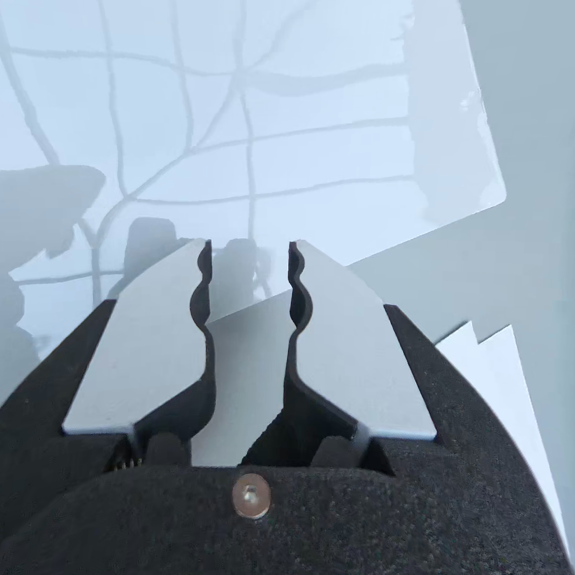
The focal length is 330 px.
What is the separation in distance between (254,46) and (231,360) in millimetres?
161

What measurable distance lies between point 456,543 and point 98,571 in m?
0.048

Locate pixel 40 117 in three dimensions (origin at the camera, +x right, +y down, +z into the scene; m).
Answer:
(-0.107, -0.074, 0.126)

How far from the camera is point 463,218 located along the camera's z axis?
22.2cm

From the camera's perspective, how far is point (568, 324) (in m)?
0.269

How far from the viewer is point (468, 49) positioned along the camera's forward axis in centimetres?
20.8

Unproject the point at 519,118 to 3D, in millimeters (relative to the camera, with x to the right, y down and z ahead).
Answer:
(150, -113, 230)

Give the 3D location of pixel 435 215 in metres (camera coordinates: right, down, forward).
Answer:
(0.089, -0.046, 0.213)

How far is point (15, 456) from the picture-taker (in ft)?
0.179

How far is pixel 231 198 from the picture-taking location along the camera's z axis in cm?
16.3

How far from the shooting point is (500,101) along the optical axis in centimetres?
22.2

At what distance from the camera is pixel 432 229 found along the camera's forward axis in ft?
0.699

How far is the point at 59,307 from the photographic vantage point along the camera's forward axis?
0.139 metres

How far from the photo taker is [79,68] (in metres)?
0.130

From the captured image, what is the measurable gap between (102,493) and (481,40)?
28.7cm

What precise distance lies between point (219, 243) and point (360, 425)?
0.387ft

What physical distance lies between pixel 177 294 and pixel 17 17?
14.2 centimetres

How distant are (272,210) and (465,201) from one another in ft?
0.425
